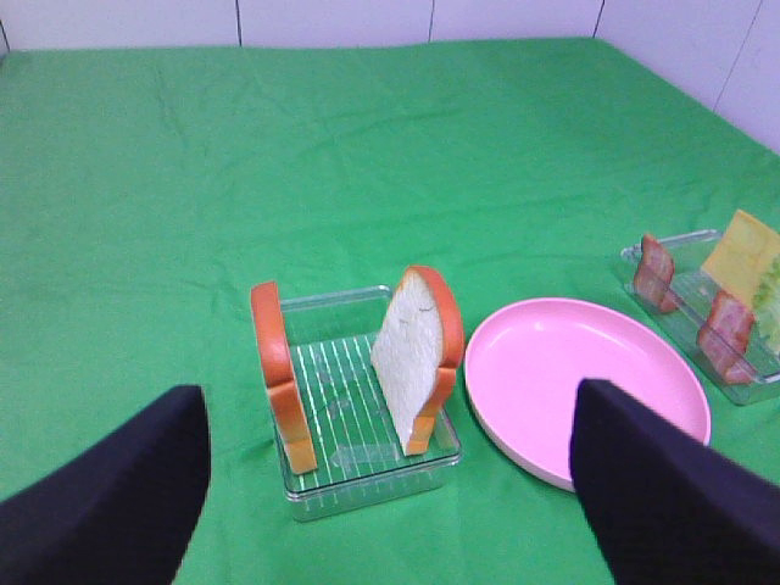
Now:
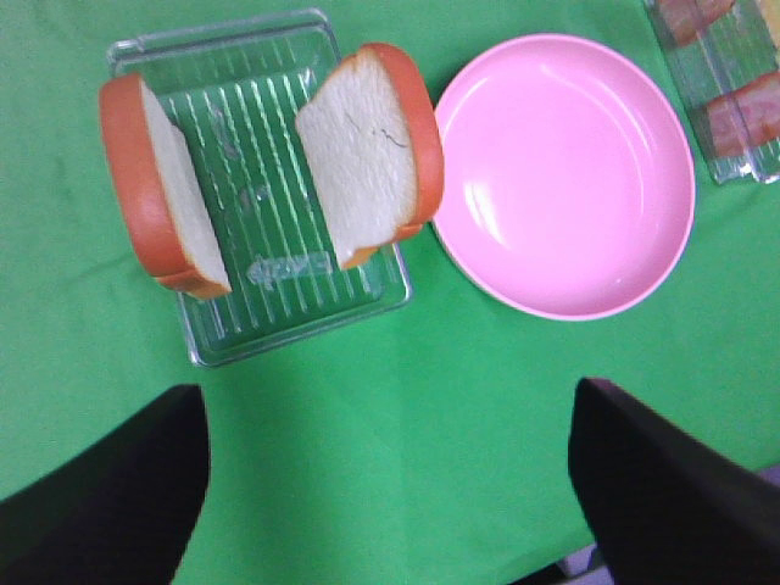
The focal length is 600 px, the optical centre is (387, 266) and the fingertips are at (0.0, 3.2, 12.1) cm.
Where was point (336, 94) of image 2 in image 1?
[393, 312]
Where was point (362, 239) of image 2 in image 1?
[417, 405]
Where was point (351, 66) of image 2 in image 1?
[400, 287]
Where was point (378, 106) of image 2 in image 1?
[416, 297]
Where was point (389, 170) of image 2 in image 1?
[426, 332]
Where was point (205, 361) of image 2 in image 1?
[291, 492]
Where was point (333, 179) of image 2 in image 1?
[395, 378]
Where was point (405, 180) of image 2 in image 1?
[436, 331]
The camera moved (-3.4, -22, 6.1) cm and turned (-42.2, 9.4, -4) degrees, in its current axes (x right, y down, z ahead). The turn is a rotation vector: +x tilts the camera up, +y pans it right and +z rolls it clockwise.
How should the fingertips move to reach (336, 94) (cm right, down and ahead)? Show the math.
Same point in image 1: (393, 312)
Lens distortion: small
Corrected for the turn = (393, 312) rotated by (42.2, -9.4, 4) degrees = (292, -208)
Parallax in y = -208 - 94 = -302 px
Pixels from centre = -208 - 266 = -474 px
Depth = (focal length * move down - pixels from centre * move ahead) / parallax = (600 * (-22) - (-474) * 6.1) / (-302) = (-13200 - (-2891.4)) / (-302) = -10308.6 / (-302) = 34.1 cm
Right of the camera = (x - centre x) * depth / focal length = (336 - 387) * 34.1 / 600 = -2.9 cm
Down from the camera = (y - centre y) * depth / focal length = (94 - 266) * 34.1 / 600 = -9.8 cm
From the fingertips = (right, down, depth) - fingertips = (-2.9, -9.8, 34.1) - (0.0, 3.2, 12.1) = (-2.9, -13.0, 22.0) cm
Between the fingers? no
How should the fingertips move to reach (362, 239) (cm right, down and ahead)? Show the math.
Same point in image 1: (417, 405)
Lens distortion: small
Corrected for the turn = (417, 405) rotated by (42.2, -9.4, 4) degrees = (318, -72)
Parallax in y = -72 - 239 = -311 px
Pixels from centre = -72 - 266 = -338 px
Depth = (focal length * move down - pixels from centre * move ahead) / parallax = (600 * (-22) - (-338) * 6.1) / (-311) = (-13200 - (-2061.8)) / (-311) = -11138.2 / (-311) = 35.8 cm
Right of the camera = (x - centre x) * depth / focal length = (362 - 387) * 35.8 / 600 = -1.5 cm
Down from the camera = (y - centre y) * depth / focal length = (239 - 266) * 35.8 / 600 = -1.6 cm
From the fingertips = (right, down, depth) - fingertips = (-1.5, -1.6, 35.8) - (0.0, 3.2, 12.1) = (-1.5, -4.8, 23.7) cm
Between the fingers? no
